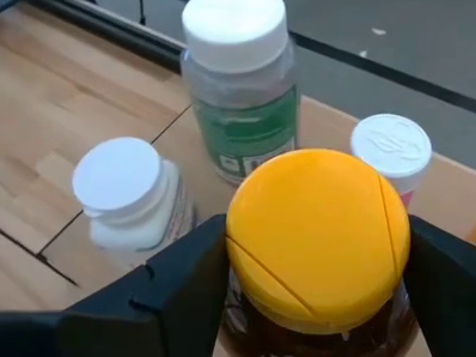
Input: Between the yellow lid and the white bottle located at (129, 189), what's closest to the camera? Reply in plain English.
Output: Between the yellow lid and the white bottle located at (129, 189), the one closer to the camera is the yellow lid.
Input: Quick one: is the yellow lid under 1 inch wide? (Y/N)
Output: N
